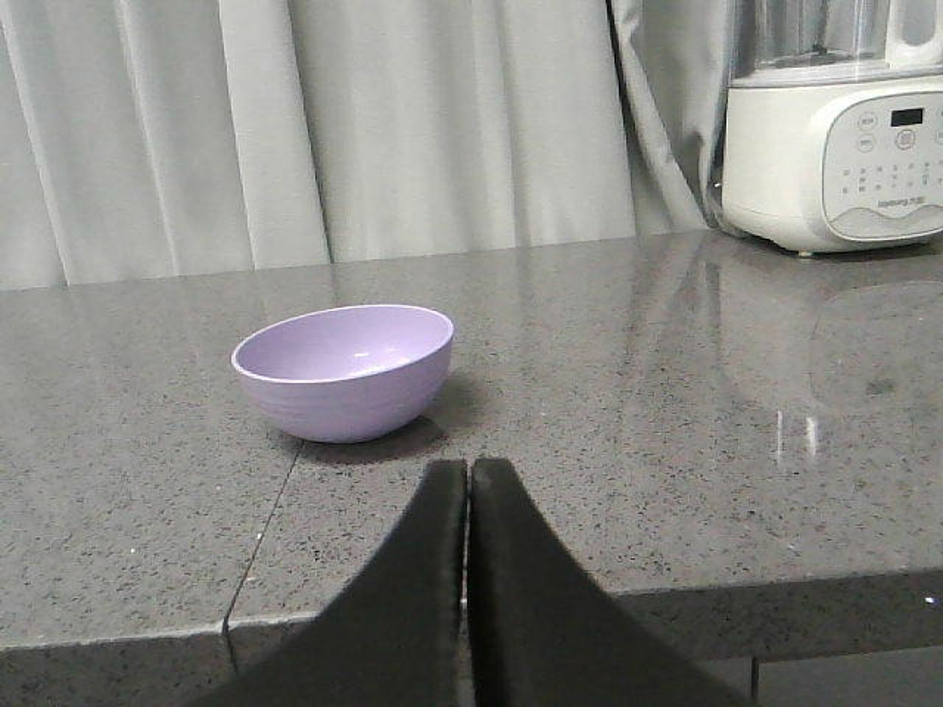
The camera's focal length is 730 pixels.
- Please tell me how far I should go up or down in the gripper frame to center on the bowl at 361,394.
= down by 10.0 cm
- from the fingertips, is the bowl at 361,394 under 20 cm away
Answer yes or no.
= no
